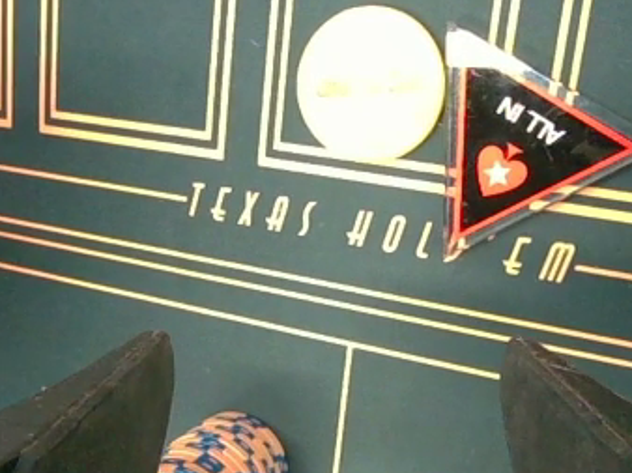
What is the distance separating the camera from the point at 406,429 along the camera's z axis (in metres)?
0.248

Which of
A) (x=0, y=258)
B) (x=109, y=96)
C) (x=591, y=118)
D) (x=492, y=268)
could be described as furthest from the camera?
(x=0, y=258)

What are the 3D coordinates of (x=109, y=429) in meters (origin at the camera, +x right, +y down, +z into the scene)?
(-0.031, 0.029, 0.110)

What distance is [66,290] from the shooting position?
11.49 inches

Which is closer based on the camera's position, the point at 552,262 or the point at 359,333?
the point at 552,262

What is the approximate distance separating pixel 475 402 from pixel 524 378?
11.1 cm

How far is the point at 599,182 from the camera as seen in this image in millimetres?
213

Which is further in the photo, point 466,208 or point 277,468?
point 277,468

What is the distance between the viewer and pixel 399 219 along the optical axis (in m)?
0.237

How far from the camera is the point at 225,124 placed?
0.836 ft

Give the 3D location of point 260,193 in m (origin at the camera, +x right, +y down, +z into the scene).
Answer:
(-0.019, -0.015, 0.254)

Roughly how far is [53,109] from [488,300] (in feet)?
0.570

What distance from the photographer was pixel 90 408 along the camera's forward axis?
0.337 ft

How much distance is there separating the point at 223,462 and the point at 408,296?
3.22 inches

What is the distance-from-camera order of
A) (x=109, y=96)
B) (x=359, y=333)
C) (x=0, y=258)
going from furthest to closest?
1. (x=0, y=258)
2. (x=109, y=96)
3. (x=359, y=333)

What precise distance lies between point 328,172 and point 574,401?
0.494 ft

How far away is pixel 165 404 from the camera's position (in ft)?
0.472

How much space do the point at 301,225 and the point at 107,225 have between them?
0.079 meters

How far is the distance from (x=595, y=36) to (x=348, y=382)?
0.444 feet

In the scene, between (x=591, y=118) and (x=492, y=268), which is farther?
(x=492, y=268)

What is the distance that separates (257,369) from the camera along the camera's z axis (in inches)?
10.46

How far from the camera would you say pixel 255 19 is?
0.803 feet

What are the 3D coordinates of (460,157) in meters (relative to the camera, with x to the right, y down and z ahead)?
(0.044, -0.024, 0.222)
